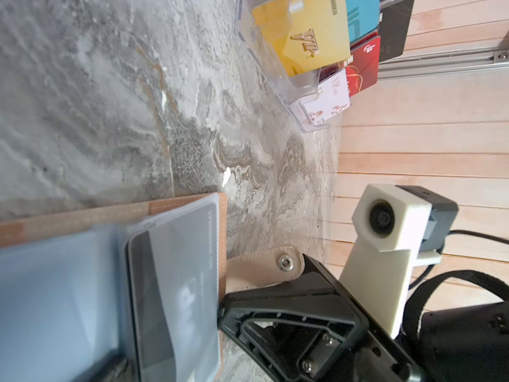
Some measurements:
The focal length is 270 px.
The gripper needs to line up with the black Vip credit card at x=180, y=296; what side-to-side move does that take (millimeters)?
24 left
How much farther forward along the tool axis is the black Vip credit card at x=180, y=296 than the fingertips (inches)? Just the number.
1.1
